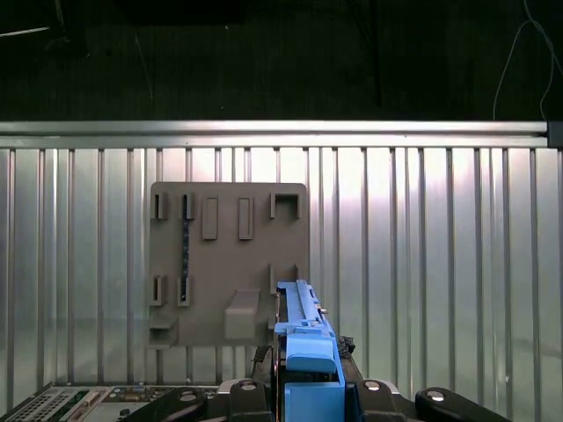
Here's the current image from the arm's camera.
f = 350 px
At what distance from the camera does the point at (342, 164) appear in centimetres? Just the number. 47.6
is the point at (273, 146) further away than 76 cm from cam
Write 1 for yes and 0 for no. 0
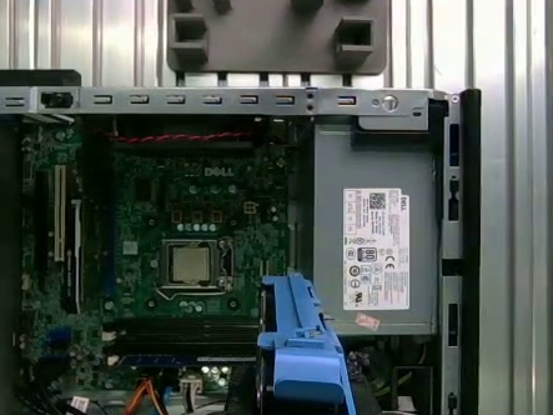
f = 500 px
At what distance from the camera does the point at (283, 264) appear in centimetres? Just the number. 45.4
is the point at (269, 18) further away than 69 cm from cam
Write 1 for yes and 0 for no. 0
